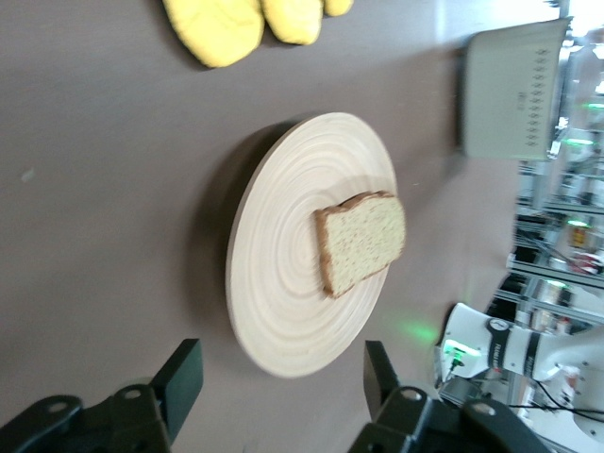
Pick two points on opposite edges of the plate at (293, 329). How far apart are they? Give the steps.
Actual size ≈ 28.4 cm
Opposite edges: (293, 377), (325, 115)
Size in pixels = √((325 − 293)² + (377 − 115)²) = 264 px
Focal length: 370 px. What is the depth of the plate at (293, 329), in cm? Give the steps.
Depth = focal length × actual size ÷ size in pixels = 370 × 28.4 ÷ 264 = 39.8 cm
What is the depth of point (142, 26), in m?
0.264
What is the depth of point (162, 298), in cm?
31.6
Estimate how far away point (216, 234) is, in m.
0.348
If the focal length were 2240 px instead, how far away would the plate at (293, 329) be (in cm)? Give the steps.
Depth = focal length × actual size ÷ size in pixels = 2240 × 28.4 ÷ 264 = 241.0 cm
